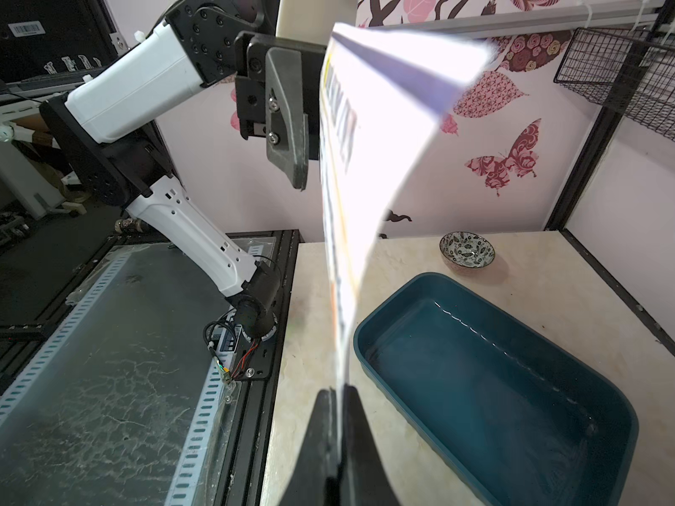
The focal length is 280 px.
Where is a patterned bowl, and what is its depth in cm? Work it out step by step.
Location: (465, 248)
Opposite edges: (462, 266), (471, 232)
Apparent size = sqrt((471 - 462)**2 + (266 - 232)**2) = 35 px
Physical size ~ 7.9 cm
Depth = focal length * physical size / apparent size = 280 * 7.9 / 35 = 63.2 cm
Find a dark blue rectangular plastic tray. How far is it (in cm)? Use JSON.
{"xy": [524, 419], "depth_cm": 43.9}
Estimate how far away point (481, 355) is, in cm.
51.3
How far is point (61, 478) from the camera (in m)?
0.422
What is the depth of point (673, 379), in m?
0.474
